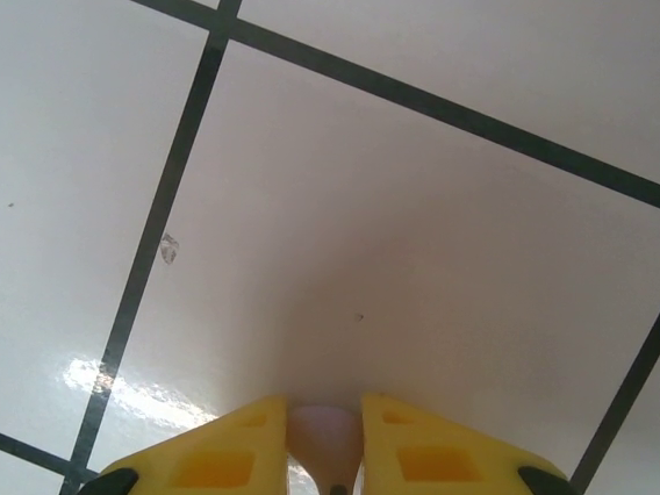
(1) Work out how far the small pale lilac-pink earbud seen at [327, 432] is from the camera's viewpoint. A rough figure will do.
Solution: Roughly 4 inches from the viewpoint.
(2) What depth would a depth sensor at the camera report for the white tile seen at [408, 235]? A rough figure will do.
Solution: 3 inches or so.
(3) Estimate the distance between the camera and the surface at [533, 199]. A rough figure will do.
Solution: 3 inches from the camera.
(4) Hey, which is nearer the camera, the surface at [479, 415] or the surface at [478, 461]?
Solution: The surface at [478, 461] is in front.
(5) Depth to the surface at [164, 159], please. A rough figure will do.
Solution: The camera is 3 inches from the surface at [164, 159].
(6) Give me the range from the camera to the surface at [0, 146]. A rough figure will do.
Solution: Somewhere near 4 inches.
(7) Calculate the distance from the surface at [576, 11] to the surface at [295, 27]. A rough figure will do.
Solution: approx 2 inches
